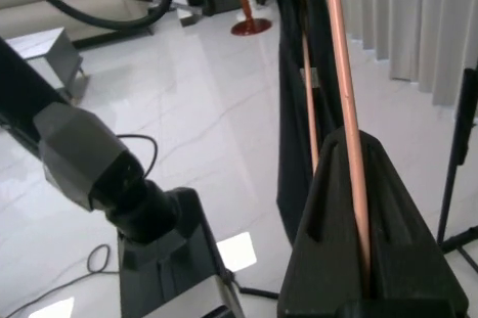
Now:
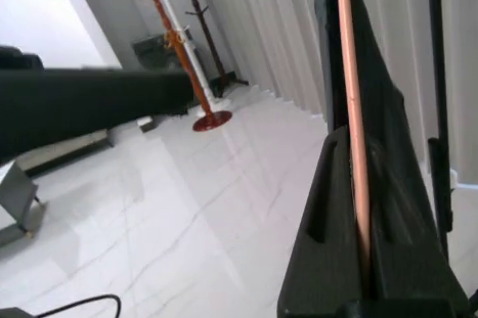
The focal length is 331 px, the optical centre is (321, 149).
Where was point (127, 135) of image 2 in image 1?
[167, 26]
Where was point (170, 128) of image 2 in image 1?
[209, 27]
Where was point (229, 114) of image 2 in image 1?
[269, 23]
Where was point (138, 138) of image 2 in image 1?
[177, 31]
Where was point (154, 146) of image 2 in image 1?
[191, 42]
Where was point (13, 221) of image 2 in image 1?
[62, 85]
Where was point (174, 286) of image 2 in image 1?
[197, 169]
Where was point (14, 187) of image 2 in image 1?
[63, 54]
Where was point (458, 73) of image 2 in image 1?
out of view
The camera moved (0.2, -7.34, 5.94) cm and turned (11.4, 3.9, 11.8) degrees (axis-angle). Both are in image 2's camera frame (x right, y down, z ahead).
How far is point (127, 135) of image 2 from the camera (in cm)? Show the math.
Match in image 1: (167, 26)
Lens distortion: small
Without the rotation = (167, 26) rotated by (-11.4, -3.9, -11.8) degrees = (131, 129)
Parallax in y = 129 − 135 = -6 px, too small to triangulate
Depth by eye ≈ 346.4 cm
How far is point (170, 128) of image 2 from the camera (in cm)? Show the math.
Match in image 1: (209, 27)
Lens distortion: small
Without the rotation = (209, 27) rotated by (-11.4, -3.9, -11.8) degrees = (173, 122)
Parallax in y = 122 − 128 = -6 px, too small to triangulate
Depth by eye ≈ 333.5 cm
